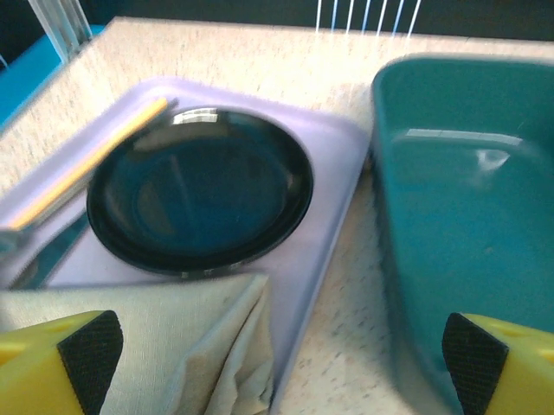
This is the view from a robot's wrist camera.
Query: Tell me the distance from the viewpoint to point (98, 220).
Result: 20.2 cm.
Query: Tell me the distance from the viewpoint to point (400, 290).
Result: 13.2 cm.
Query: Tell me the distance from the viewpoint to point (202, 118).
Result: 26.1 cm.
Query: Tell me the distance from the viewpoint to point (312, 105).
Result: 31.5 cm.
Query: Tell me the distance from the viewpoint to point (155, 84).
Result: 32.5 cm.
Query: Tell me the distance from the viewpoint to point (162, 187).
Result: 23.1 cm.
